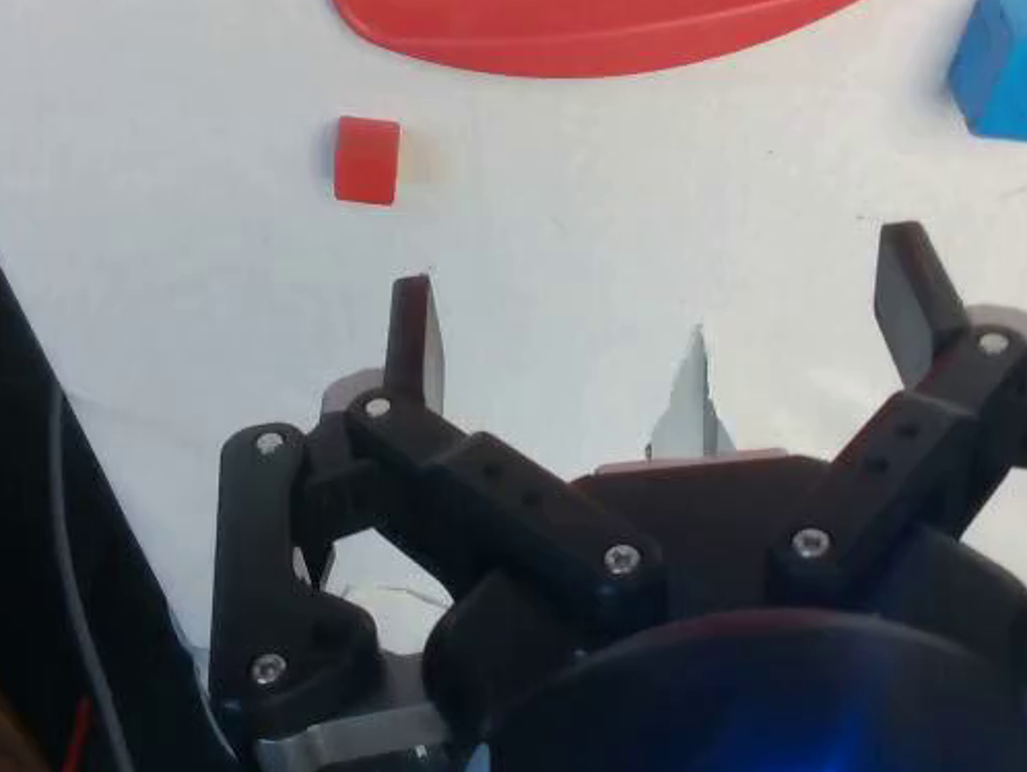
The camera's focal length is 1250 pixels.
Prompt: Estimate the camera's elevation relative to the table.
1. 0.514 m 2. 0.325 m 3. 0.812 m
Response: 1

